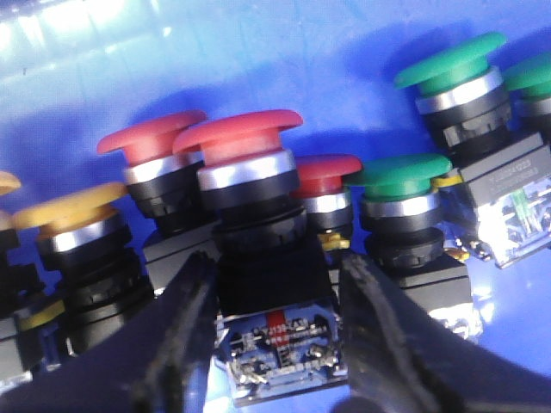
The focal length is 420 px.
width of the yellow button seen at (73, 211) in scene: 1.1 cm
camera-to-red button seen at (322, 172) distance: 13.5 cm
